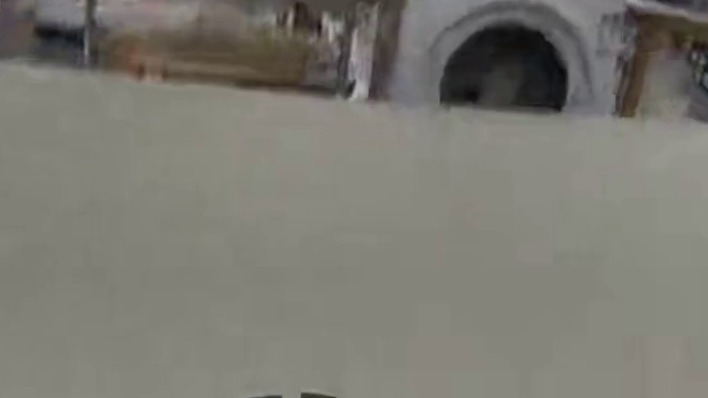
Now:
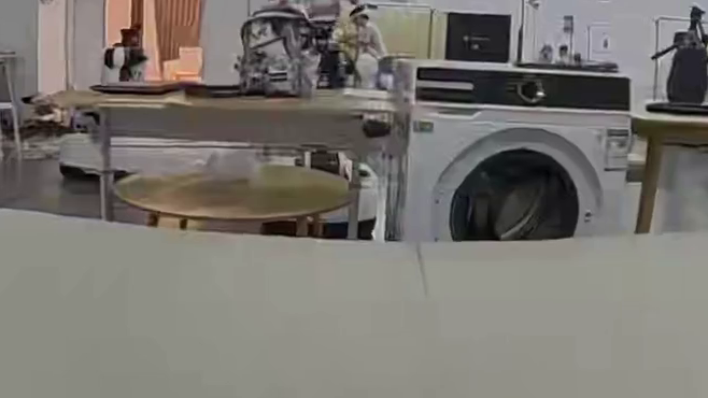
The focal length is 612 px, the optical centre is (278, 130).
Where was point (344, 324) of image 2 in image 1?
[359, 181]
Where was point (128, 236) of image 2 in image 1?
[125, 87]
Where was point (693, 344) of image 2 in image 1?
[693, 229]
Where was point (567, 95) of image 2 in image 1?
out of view
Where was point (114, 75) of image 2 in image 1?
out of view
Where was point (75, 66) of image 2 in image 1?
out of view
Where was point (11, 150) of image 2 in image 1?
out of view
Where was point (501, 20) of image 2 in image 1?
out of view
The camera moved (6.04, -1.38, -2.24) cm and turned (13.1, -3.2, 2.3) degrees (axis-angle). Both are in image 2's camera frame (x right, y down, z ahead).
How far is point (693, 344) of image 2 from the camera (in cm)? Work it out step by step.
In image 1: (693, 229)
Lens distortion: too large to triangulate
Depth by eye ≈ 58.1 cm
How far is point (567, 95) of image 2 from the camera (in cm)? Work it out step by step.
In image 1: out of view, so can't triangulate
Depth by eye ≈ 142.3 cm
